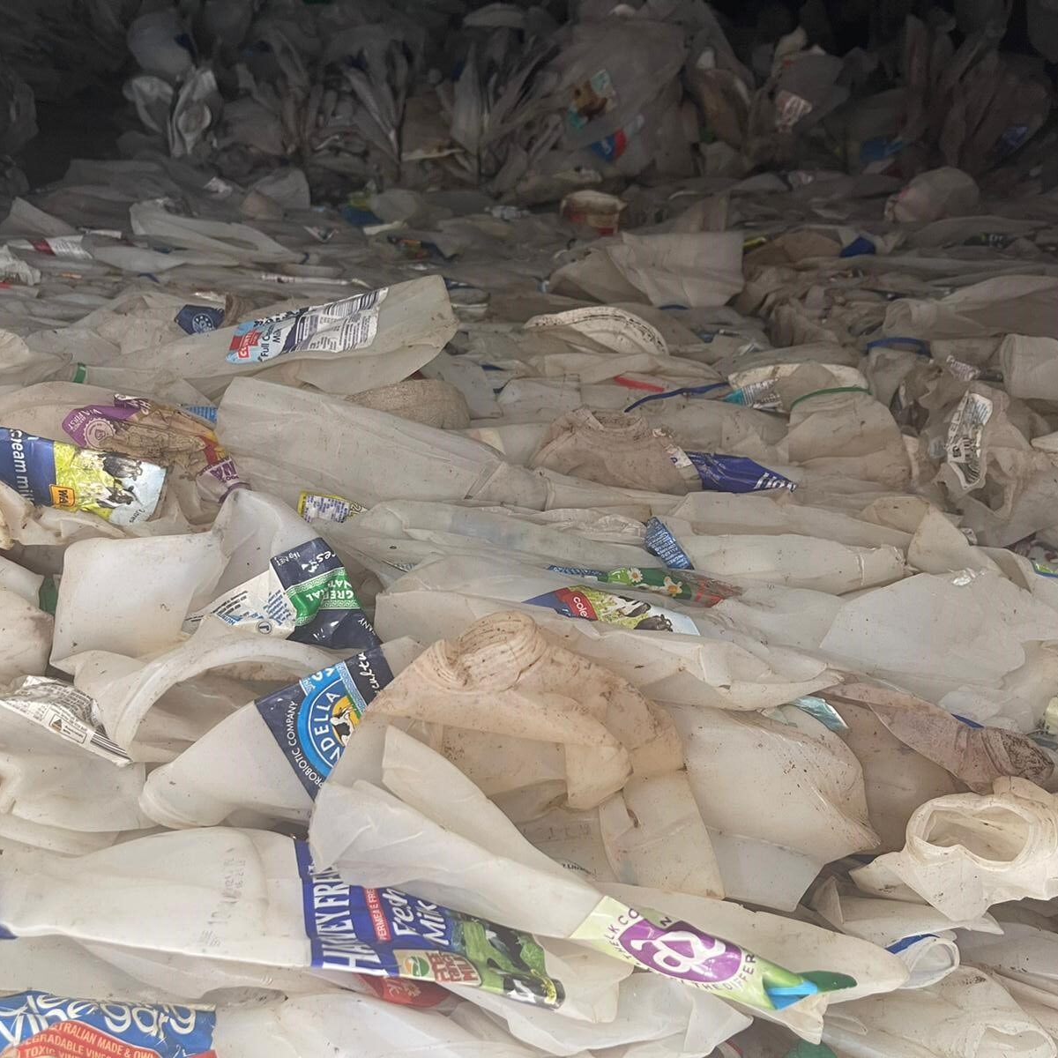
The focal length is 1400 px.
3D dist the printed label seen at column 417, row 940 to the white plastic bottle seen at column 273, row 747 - 11 centimeters
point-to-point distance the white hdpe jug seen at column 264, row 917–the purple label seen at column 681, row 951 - 16 centimeters
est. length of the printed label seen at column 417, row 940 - 11 centimeters
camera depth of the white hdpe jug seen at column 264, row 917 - 55 centimeters
